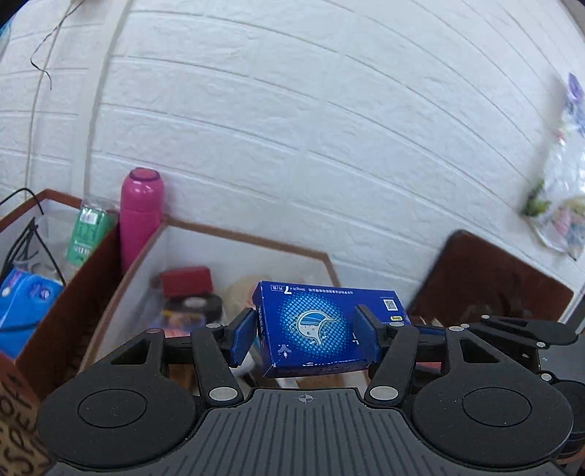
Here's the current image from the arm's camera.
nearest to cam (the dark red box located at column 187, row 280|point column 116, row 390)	Point column 116, row 390.
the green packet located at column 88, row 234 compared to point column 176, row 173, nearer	The green packet located at column 88, row 234.
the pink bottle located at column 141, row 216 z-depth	31.7 centimetres.
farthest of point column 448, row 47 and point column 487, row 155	Point column 487, row 155.
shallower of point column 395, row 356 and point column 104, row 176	Point column 395, row 356.
